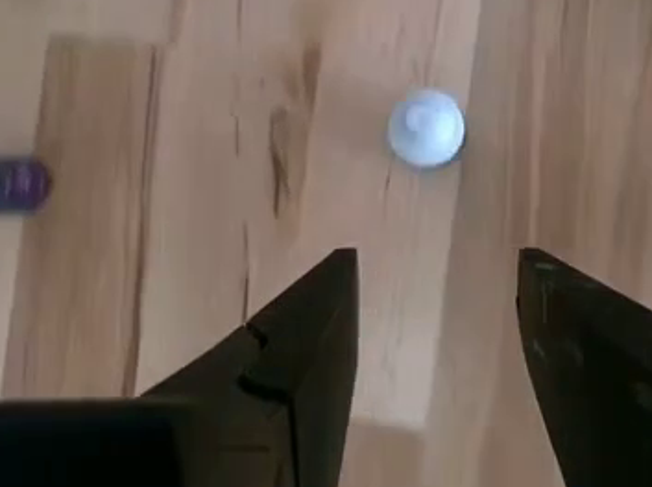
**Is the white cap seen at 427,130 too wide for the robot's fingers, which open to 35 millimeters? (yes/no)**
no

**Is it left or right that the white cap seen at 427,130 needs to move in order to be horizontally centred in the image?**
left

